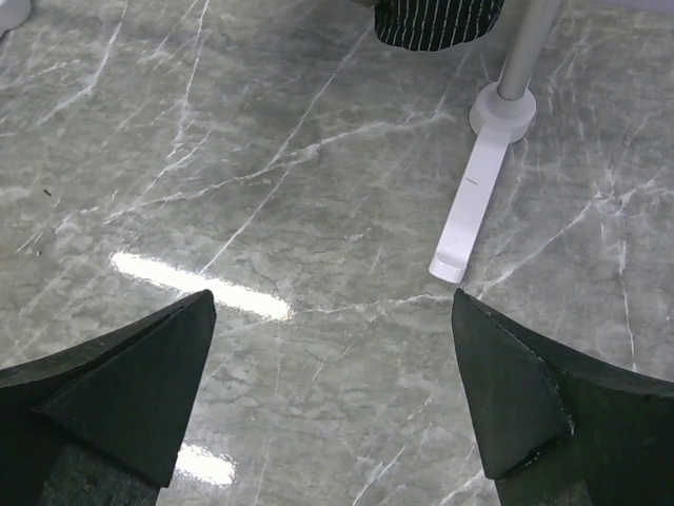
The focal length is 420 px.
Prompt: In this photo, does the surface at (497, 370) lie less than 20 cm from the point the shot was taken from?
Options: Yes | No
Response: Yes

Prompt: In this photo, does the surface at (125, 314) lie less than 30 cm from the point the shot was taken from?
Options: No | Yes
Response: No

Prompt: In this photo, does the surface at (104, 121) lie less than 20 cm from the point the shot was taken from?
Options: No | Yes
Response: No

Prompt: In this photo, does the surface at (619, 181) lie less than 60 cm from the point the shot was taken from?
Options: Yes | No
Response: Yes

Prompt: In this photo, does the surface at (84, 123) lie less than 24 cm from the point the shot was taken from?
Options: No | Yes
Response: No

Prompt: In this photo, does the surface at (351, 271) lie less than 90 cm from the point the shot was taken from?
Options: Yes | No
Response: Yes

